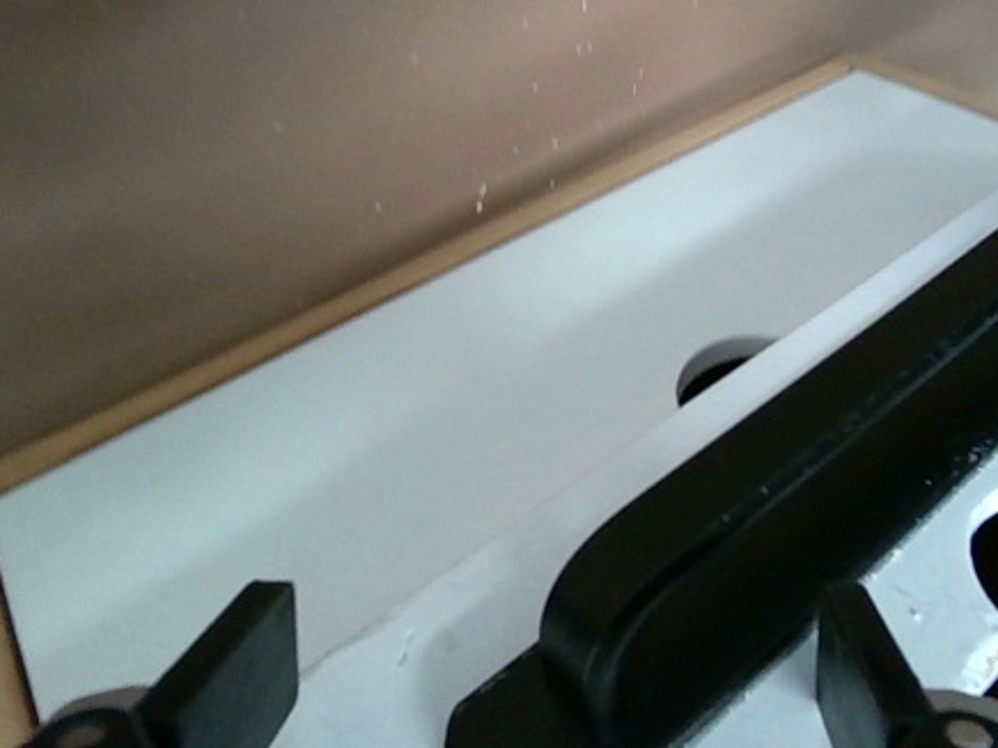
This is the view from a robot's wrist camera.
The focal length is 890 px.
Q1. What is the fingertip distance to the handle at (840, 441) (mm)? Tell me briefly.
A1. 67 millimetres away.

